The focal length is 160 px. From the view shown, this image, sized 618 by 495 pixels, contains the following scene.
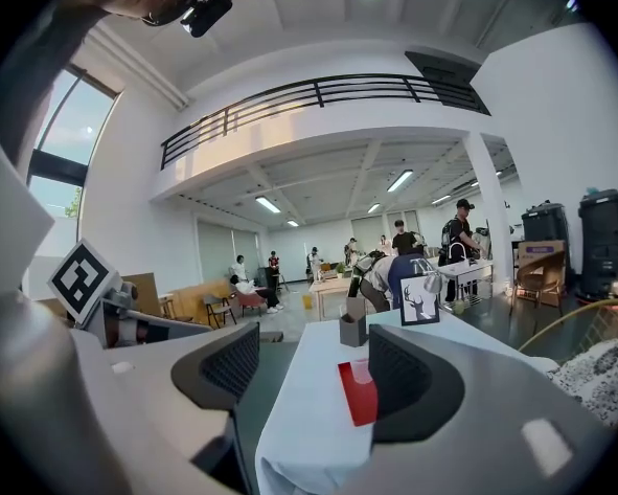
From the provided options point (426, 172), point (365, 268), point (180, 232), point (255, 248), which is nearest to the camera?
point (365, 268)

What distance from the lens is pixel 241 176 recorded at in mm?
2709

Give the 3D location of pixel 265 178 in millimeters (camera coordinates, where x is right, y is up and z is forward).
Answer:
(-822, 1288, 2774)

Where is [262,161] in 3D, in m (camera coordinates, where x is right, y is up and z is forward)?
(-0.769, 1.426, 2.405)

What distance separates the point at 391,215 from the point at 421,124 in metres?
3.397

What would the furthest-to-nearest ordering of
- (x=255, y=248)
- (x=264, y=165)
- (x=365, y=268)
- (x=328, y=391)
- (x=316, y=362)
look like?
(x=255, y=248)
(x=264, y=165)
(x=365, y=268)
(x=316, y=362)
(x=328, y=391)

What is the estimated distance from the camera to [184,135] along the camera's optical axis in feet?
6.956

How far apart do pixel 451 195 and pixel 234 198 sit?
20.373 ft

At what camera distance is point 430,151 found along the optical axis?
234.3 cm

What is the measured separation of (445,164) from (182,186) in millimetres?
5086

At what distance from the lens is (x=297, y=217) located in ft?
15.810

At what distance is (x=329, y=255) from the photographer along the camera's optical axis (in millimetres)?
4773

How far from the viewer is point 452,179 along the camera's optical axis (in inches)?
133.91

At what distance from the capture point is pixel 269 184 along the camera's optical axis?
3005 mm

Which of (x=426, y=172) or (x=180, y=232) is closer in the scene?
(x=180, y=232)

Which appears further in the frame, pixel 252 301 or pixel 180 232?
pixel 252 301

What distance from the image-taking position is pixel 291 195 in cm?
399.5

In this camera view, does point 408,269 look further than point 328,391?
Yes

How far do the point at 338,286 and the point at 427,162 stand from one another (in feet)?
10.957

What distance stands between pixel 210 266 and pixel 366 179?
4484mm

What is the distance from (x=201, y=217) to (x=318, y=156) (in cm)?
308.6

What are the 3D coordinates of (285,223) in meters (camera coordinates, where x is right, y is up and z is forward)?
(-0.761, 0.795, 5.158)

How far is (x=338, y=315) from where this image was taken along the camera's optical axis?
9.514 feet
